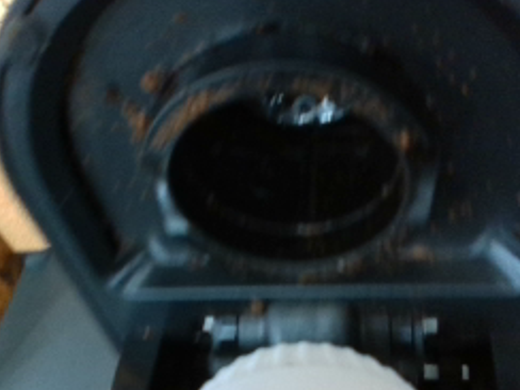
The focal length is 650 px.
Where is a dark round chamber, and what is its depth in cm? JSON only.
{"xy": [280, 190], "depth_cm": 15.8}
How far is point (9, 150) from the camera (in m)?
0.13
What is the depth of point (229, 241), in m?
0.15
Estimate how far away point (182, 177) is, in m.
0.14
